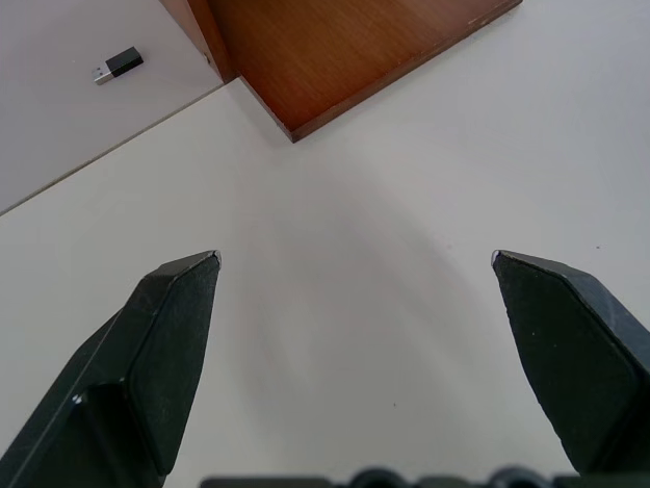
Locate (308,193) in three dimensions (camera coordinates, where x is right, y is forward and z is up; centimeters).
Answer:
(-0.8, 20.5, 2.5)

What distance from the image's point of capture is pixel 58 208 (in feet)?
0.746

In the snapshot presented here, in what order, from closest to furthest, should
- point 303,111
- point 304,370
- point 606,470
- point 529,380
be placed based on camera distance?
point 606,470, point 529,380, point 304,370, point 303,111

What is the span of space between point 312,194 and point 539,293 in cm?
13.6

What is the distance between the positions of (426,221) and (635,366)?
0.130m

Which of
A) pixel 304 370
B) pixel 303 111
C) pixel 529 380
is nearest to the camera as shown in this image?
pixel 529 380

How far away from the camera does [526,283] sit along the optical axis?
0.088 meters

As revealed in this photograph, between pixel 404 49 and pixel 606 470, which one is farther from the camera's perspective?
pixel 404 49

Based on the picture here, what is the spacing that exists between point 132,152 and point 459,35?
0.200m

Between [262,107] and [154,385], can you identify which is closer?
[154,385]

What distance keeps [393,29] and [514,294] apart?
199 mm

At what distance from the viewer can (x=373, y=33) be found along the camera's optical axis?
0.238 m

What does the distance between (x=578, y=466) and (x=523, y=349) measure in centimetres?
2.4

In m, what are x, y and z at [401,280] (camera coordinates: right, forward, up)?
(0.033, 0.175, -0.016)

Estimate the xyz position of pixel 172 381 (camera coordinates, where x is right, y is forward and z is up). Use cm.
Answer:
(-2.7, 7.2, -2.4)

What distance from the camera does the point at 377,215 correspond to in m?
0.192

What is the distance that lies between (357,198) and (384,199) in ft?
0.043

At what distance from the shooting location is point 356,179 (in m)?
0.204

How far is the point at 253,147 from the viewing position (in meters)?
0.225

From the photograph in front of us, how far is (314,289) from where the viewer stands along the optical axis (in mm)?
179

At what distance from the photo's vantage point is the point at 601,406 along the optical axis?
0.065 m

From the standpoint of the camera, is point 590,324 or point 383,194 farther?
point 383,194

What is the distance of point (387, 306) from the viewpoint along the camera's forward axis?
171mm
